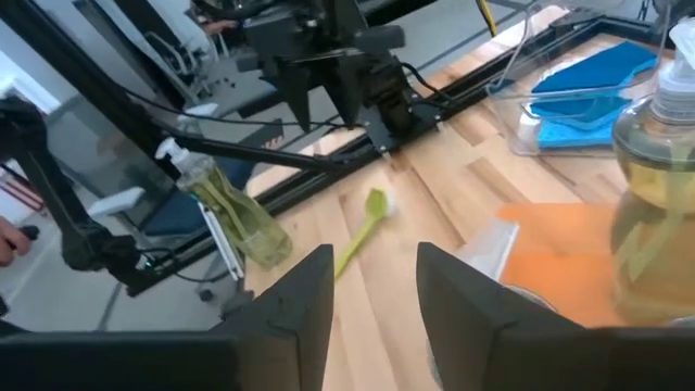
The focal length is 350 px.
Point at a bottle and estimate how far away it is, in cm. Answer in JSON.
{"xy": [254, 232], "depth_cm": 54.3}
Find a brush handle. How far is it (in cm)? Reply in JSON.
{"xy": [370, 223], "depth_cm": 52.3}
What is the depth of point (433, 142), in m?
0.599
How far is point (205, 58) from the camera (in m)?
5.084
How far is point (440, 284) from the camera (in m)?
0.086
